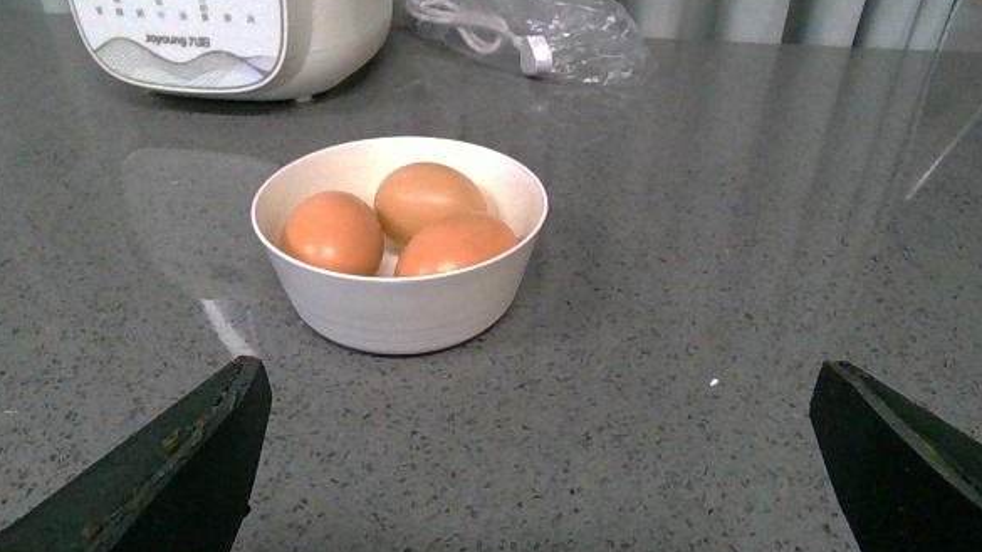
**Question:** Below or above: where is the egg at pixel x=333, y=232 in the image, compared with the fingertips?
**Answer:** Above.

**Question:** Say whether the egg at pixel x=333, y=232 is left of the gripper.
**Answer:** yes

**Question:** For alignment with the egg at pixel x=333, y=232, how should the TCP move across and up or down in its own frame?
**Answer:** 2.5in to the left and 2.4in down.

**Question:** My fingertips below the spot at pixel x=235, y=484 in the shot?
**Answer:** No.

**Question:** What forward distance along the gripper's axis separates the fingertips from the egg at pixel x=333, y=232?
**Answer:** Roughly 5.8in.

